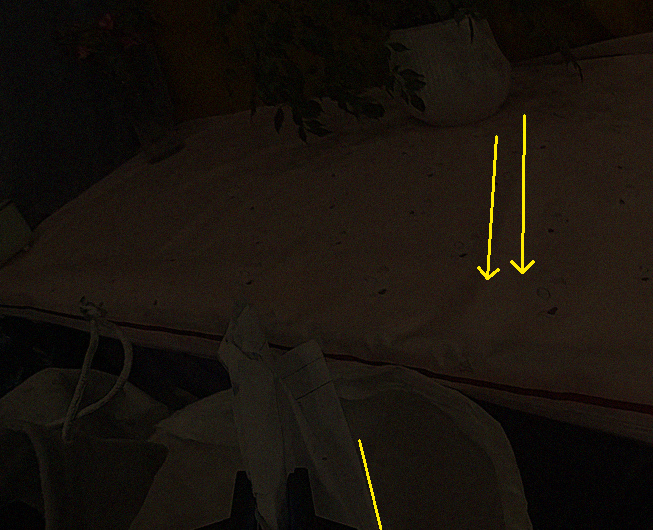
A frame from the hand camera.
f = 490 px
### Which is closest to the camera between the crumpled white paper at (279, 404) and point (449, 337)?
crumpled white paper at (279, 404)

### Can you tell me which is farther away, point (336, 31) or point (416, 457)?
point (336, 31)

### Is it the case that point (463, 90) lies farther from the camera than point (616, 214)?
Yep.

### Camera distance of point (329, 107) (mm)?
908

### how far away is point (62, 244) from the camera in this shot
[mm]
840

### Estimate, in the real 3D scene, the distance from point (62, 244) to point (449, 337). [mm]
798

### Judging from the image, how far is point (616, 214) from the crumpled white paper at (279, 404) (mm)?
330

